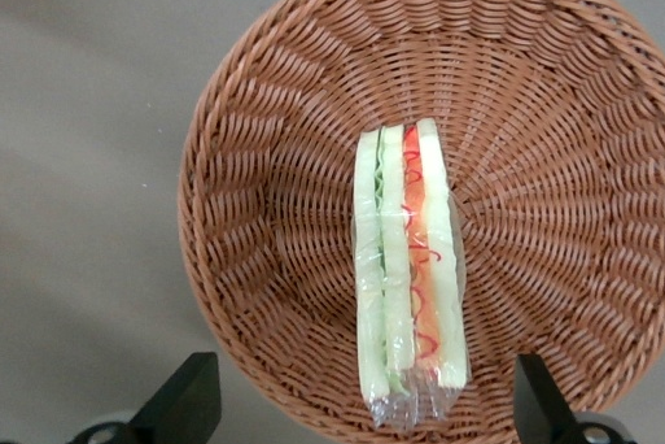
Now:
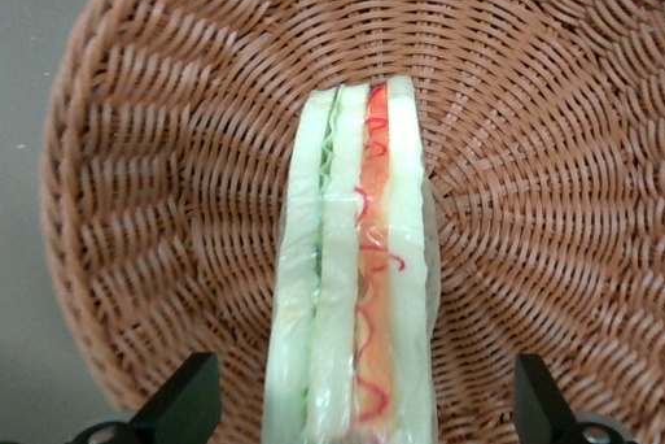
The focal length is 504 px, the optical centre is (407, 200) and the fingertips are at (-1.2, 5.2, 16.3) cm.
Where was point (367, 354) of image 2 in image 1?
[421, 317]
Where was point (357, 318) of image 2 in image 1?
[412, 294]
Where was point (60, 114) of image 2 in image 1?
[189, 166]
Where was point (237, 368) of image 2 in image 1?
[317, 339]
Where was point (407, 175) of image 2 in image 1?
[437, 194]
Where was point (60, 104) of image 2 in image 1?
[189, 158]
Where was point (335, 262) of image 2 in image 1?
[394, 259]
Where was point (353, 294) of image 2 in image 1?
[408, 278]
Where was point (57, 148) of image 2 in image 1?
[188, 189]
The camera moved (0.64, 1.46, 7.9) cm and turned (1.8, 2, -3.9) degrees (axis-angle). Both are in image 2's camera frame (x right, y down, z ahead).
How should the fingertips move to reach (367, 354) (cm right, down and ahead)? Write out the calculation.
Same point in image 1: (421, 317)
Lens distortion: small
Corrected for the turn = (421, 317) rotated by (-1.8, -2, 3.9) degrees = (395, 334)
Disparity in x = 395 - 367 = 28 px
Pixels from centre = 395 - 407 = -12 px
Depth = (focal length × move right - pixels from centre × move ahead) / disparity = (504 × 0.64 - (-12) × 7.9) / 28 = (322.56 - (-94.8)) / 28 = 417.36 / 28 = 14.9 cm
Right of the camera = (x - centre x) × depth / focal length = (367 - 407) × 14.9 / 504 = -1.2 cm
Down from the camera = (y - centre y) × depth / focal length = (354 - 200) × 14.9 / 504 = 4.6 cm
Offset = (right, down, depth) - fingertips = (-1.2, 4.6, 14.9) - (-1.2, 5.2, 16.3) = (0.0, -0.6, -1.4) cm
Between the fingers? yes
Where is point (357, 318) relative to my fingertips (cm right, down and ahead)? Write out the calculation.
Same point in image 1: (412, 294)
Lens distortion: small
Corrected for the turn = (412, 294) rotated by (-1.8, -2, 3.9) degrees = (387, 310)
Disparity in x = 387 - 357 = 30 px
Pixels from centre = 387 - 407 = -20 px
Depth = (focal length × move right - pixels from centre × move ahead) / disparity = (504 × 0.64 - (-20) × 7.9) / 30 = (322.56 - (-158)) / 30 = 480.56 / 30 = 16.0 cm
Right of the camera = (x - centre x) × depth / focal length = (357 - 407) × 16.0 / 504 = -1.6 cm
Down from the camera = (y - centre y) × depth / focal length = (318 - 200) × 16.0 / 504 = 3.7 cm
Offset = (right, down, depth) - fingertips = (-1.6, 3.7, 16.0) - (-1.2, 5.2, 16.3) = (-0.4, -1.5, -0.3) cm
Between the fingers? maybe
